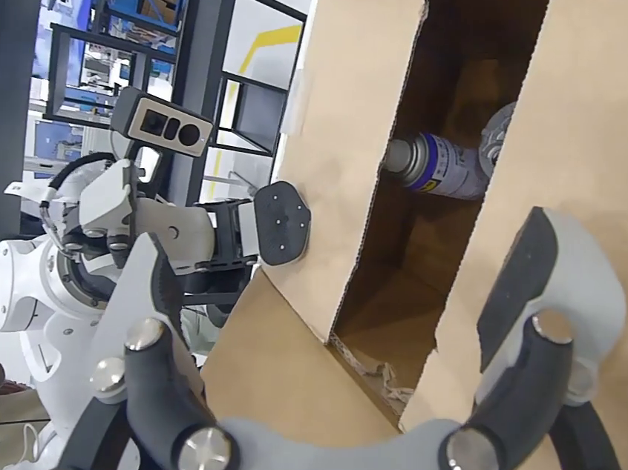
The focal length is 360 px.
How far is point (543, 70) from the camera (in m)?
0.123
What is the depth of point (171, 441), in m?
0.059
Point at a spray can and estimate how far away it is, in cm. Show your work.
Pixel: (427, 162)
Edges: (431, 192), (444, 138)
Span in the image = sqrt((444 - 431)**2 + (192 - 138)**2) = 56 px
Actual span ~ 4.0 cm
Depth = focal length * actual span / span in the image = 360 * 4.0 / 56 = 25.7 cm
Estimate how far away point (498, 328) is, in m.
0.084
